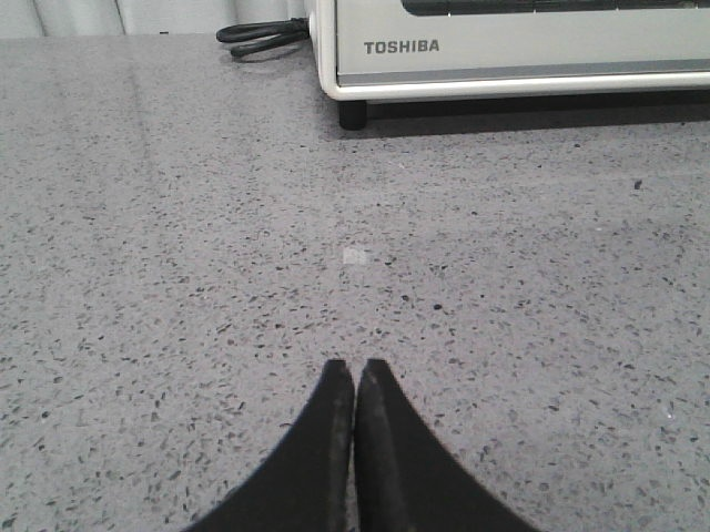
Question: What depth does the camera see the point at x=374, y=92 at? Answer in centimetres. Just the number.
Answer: 30.7

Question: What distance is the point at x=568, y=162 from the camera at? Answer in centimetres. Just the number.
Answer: 29.0

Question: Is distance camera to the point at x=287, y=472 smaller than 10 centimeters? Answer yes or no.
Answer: yes

